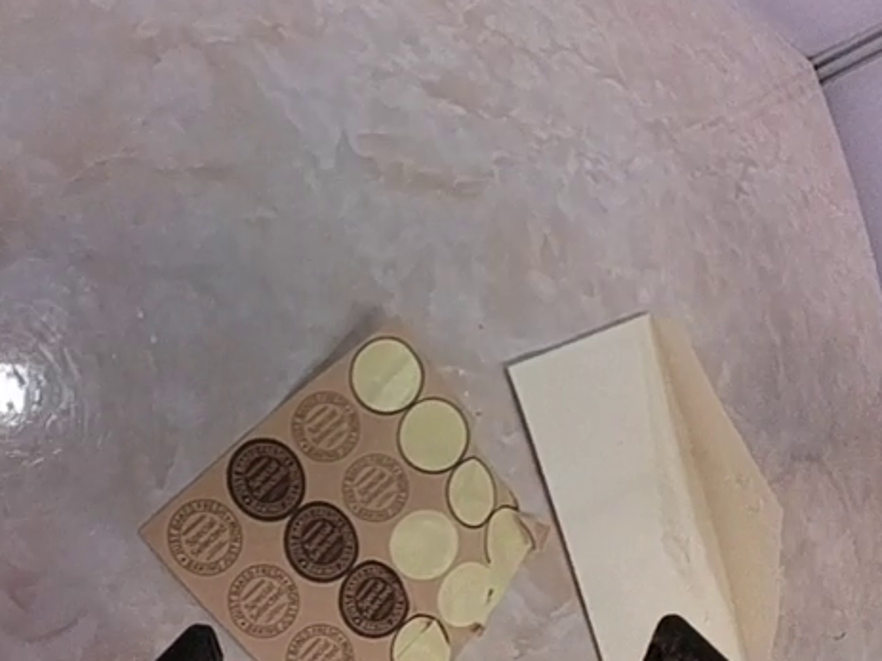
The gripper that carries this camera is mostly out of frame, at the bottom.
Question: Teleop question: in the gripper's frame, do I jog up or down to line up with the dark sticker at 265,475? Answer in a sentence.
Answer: In the gripper frame, pointing straight at the dark sticker at 265,475 requires the gripper to move down.

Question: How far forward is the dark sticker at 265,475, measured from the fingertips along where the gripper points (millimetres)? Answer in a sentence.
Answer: The remaining forward travel before the fingers are even with the dark sticker at 265,475 is 107 millimetres.

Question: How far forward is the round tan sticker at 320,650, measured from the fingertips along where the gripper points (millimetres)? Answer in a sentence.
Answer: The remaining forward travel before the fingers are even with the round tan sticker at 320,650 is 74 millimetres.

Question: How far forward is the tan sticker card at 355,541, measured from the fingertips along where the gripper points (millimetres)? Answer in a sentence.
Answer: The remaining forward travel before the fingers are even with the tan sticker card at 355,541 is 106 millimetres.

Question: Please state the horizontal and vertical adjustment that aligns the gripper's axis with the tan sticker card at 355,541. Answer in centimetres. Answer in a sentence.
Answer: The sideways and vertical offset from the gripper's axis to the tan sticker card at 355,541 is 2.5 centimetres to the left and 8.0 centimetres down.

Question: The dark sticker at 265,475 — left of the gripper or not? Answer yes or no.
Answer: yes

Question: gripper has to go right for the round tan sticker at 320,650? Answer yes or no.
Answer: no

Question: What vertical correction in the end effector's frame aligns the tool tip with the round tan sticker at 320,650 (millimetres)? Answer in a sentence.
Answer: The TCP, moving up or down in the gripper's frame to center on the round tan sticker at 320,650, needs to go 102 millimetres down.

